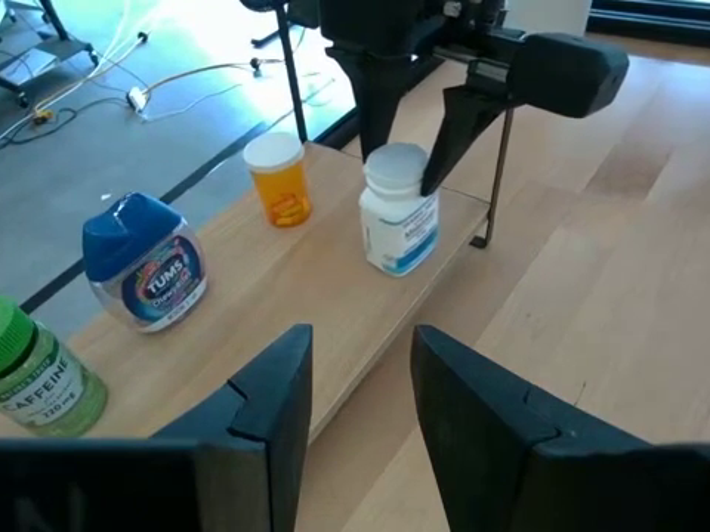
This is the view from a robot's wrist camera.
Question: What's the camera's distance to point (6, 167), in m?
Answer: 2.145 metres.

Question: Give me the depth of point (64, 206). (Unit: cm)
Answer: 186.7 centimetres.

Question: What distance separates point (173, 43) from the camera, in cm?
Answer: 295.5 centimetres.

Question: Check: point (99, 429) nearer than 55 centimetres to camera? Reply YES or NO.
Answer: YES.

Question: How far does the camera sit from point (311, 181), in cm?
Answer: 44.0 centimetres.

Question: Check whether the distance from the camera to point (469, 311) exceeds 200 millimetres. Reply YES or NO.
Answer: YES.

